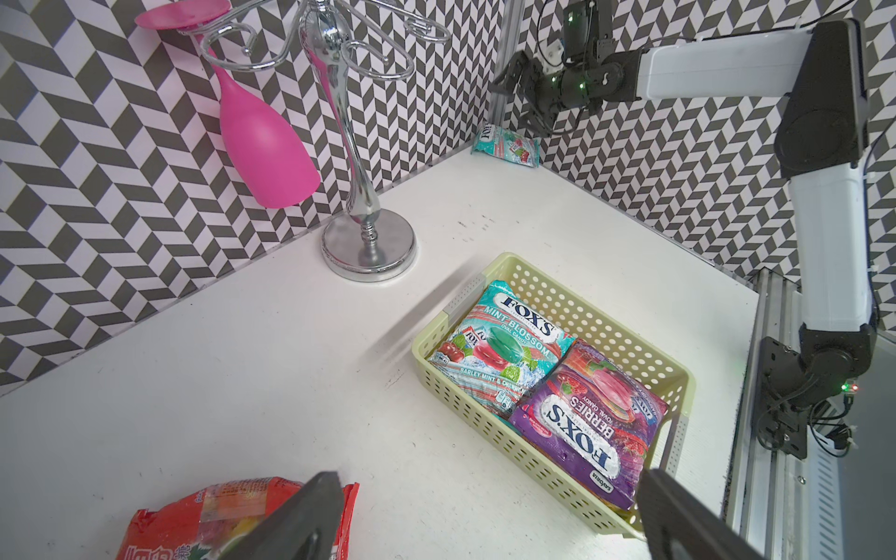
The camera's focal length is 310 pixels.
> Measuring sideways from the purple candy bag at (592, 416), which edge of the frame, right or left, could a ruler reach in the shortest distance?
Right.
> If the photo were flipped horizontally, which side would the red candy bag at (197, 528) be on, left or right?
Right.
